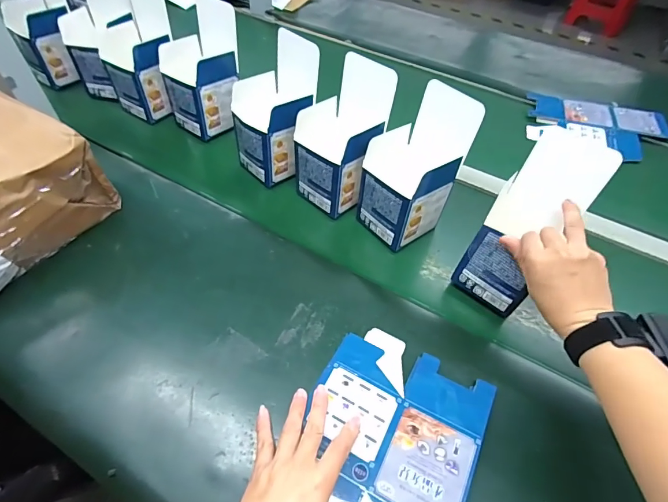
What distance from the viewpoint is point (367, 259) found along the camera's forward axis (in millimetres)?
546

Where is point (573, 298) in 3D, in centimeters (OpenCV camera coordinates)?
(21.3, 4.2, 34.5)

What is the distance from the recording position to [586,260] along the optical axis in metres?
0.348

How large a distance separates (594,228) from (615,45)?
6.808 feet

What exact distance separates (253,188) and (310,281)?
0.215 meters

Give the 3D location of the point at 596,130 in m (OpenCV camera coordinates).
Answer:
(0.452, -0.207, 0.668)

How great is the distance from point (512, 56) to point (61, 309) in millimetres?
943

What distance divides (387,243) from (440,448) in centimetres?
24.8

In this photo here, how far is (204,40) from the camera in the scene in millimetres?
600

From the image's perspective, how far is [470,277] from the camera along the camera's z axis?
0.460 metres

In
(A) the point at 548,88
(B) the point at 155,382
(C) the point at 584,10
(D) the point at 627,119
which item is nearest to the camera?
(B) the point at 155,382

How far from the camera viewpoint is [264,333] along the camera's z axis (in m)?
0.434

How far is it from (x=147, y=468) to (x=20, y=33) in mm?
729

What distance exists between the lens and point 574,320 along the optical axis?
1.128 ft

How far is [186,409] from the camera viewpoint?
1.258ft

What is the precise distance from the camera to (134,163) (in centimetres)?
59.8

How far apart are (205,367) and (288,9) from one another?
0.880m

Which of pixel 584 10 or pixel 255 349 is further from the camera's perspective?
pixel 584 10

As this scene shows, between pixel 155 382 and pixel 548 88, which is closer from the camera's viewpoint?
pixel 155 382

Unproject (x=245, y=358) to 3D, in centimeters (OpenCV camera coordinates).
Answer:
(-9.5, 11.6, 41.8)

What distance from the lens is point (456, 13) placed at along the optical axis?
233.3cm

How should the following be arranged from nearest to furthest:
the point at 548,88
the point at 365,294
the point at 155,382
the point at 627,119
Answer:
the point at 155,382 → the point at 365,294 → the point at 627,119 → the point at 548,88
